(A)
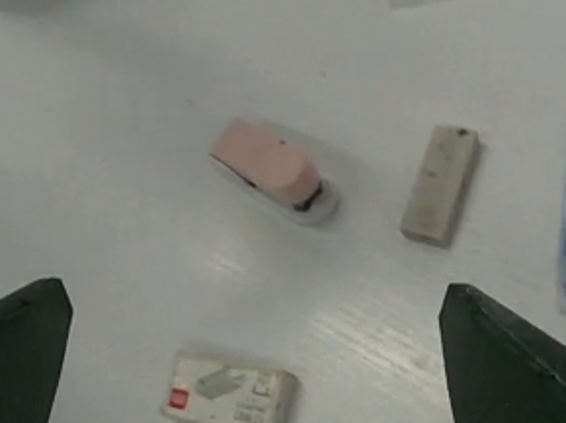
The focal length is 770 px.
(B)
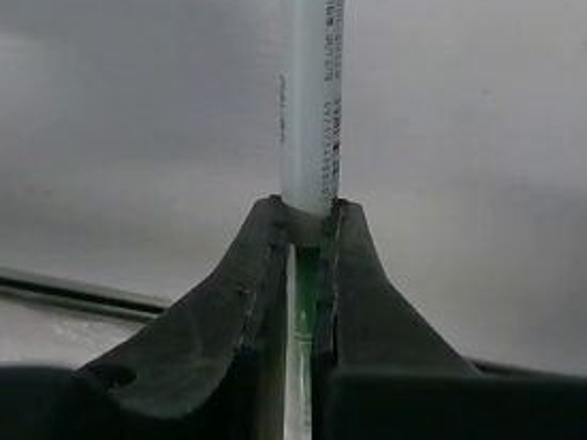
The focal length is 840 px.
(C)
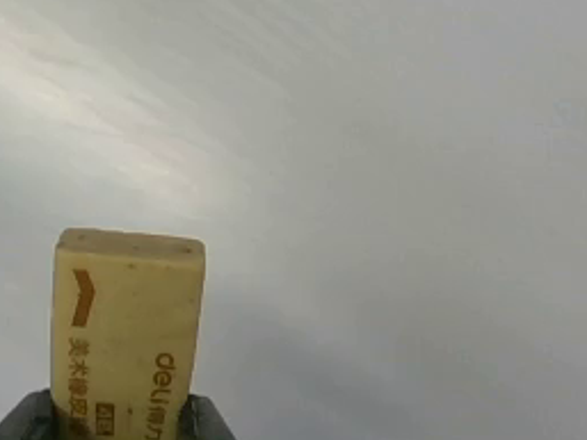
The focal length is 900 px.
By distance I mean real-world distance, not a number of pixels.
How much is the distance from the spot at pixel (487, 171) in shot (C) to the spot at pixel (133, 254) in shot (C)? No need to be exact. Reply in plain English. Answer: Just about 150 millimeters.
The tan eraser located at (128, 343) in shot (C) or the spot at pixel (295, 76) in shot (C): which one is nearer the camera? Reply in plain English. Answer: It's the tan eraser located at (128, 343) in shot (C).
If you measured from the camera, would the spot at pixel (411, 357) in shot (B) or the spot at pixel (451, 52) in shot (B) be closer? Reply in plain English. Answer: The spot at pixel (411, 357) in shot (B), it seems.
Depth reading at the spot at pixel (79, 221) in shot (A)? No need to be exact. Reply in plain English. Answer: Somewhere near 417 millimeters.
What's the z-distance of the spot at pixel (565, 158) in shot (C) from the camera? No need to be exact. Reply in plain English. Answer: Depth: 257 millimeters.
